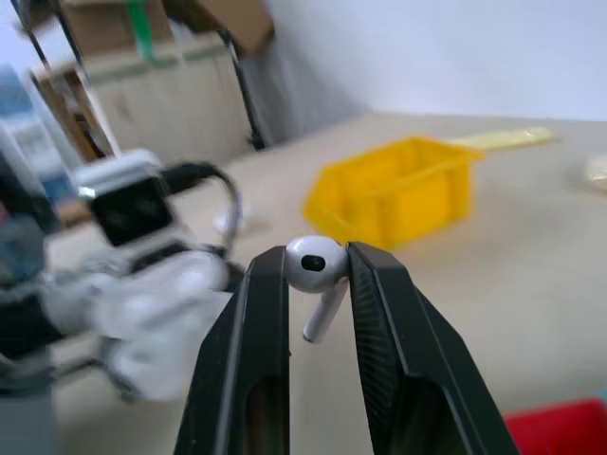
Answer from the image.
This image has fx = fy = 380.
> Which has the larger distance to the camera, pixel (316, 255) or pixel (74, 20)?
Pixel (74, 20)
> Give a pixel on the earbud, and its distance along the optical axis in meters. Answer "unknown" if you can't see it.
(317, 266), 0.097m
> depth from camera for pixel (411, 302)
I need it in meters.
0.070m
